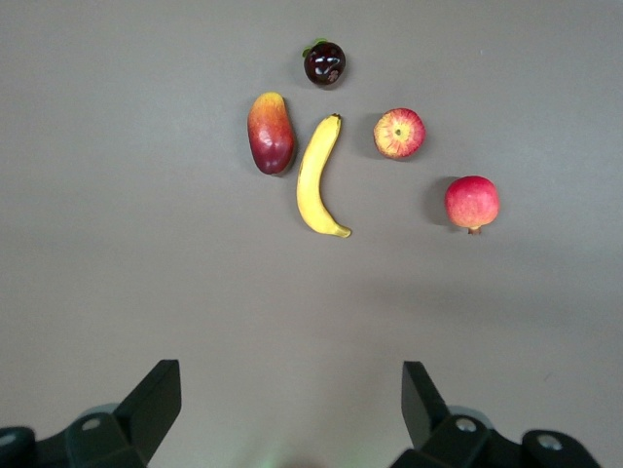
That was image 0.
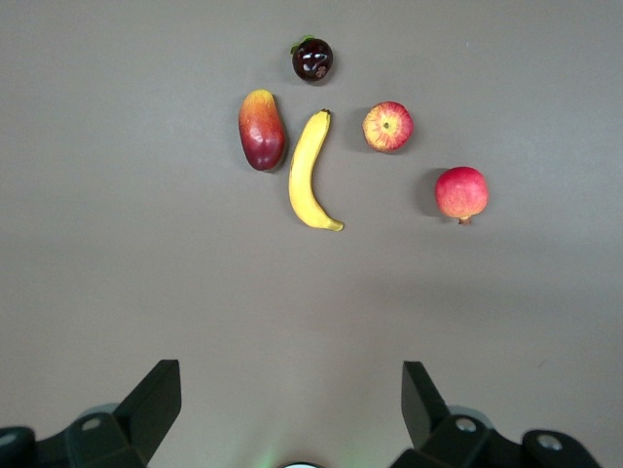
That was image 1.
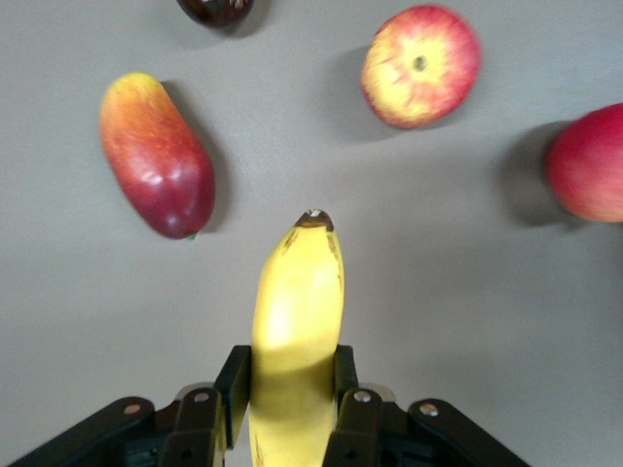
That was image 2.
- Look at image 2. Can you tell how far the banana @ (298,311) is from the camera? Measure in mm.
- 148 mm
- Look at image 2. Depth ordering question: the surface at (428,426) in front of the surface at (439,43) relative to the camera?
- yes
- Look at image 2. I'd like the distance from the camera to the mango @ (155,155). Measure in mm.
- 254 mm
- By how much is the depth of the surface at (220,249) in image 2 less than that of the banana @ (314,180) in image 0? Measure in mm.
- 259 mm
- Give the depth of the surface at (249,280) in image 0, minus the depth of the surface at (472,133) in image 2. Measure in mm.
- 364 mm
